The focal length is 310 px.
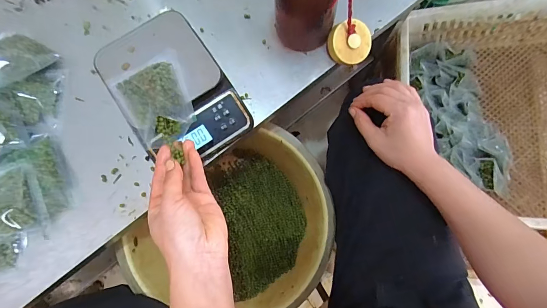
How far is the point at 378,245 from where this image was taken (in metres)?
0.443

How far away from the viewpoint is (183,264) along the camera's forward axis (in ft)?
0.995

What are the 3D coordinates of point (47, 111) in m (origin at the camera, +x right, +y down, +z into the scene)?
(-0.355, -0.066, 0.490)

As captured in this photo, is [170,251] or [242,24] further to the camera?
[242,24]

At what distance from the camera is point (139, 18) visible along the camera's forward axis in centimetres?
52.3

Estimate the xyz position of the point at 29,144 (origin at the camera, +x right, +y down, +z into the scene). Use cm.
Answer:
(-35.6, -1.3, 45.4)

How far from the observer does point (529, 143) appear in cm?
68.6

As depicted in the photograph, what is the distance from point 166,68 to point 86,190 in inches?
8.59

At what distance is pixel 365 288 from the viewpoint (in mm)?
439

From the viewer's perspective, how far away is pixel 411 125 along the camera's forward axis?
0.397 m

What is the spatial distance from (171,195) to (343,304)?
11.54 inches

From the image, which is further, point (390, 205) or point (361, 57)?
point (361, 57)

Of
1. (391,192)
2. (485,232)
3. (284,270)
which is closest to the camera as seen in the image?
(485,232)

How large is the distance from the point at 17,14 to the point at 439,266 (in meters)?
0.761

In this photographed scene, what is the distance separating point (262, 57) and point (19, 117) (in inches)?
15.03

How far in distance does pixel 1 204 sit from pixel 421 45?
800 mm

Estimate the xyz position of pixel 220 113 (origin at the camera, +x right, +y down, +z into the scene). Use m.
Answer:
(-0.077, -0.058, 0.453)

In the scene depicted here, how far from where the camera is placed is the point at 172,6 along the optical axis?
0.525 meters

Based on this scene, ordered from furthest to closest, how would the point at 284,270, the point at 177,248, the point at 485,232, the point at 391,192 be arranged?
the point at 284,270 > the point at 391,192 > the point at 485,232 > the point at 177,248

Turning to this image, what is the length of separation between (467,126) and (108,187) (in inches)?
27.93

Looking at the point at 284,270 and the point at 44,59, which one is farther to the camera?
the point at 284,270

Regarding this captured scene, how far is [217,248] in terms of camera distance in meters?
0.323

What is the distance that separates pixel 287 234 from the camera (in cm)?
62.7
